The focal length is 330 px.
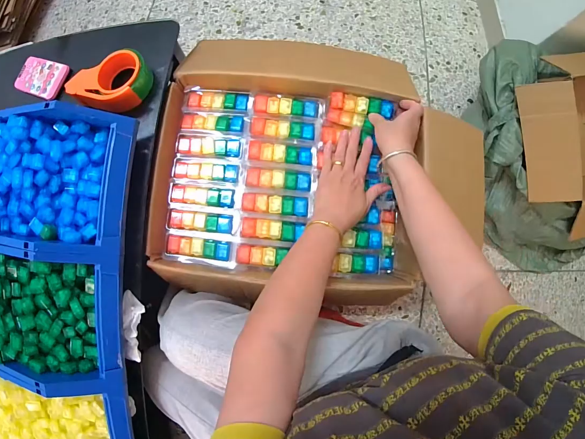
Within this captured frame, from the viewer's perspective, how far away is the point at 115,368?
15.73 inches

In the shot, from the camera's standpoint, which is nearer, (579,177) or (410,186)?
(410,186)

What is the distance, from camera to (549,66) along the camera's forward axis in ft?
2.123

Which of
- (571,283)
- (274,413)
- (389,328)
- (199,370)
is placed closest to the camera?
(274,413)

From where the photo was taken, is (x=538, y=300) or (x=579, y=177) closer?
(x=579, y=177)

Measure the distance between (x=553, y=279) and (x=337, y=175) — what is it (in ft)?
3.300

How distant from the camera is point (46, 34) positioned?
33.03 inches

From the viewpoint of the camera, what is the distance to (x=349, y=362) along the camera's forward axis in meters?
0.444

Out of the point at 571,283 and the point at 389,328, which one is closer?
the point at 389,328

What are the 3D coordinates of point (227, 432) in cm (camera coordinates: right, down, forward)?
(-5.7, 18.2, 23.3)

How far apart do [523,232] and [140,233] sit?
992 mm

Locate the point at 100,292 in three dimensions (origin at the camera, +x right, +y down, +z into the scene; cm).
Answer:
(-27.3, 10.2, 39.9)

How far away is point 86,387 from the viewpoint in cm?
37.1

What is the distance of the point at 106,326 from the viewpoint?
0.400 m

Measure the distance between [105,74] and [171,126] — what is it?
0.148 m

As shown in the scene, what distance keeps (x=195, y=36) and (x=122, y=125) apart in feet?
2.247

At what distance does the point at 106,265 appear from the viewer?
40.2cm

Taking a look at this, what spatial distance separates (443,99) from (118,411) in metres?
1.180

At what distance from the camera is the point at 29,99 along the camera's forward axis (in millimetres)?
444

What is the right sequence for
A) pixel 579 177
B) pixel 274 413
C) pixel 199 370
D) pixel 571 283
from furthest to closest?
1. pixel 571 283
2. pixel 579 177
3. pixel 199 370
4. pixel 274 413

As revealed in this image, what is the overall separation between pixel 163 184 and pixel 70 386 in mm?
358

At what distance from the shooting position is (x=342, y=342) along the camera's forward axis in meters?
0.464

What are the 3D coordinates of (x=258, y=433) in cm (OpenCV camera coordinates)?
(-3.0, 18.0, 23.3)
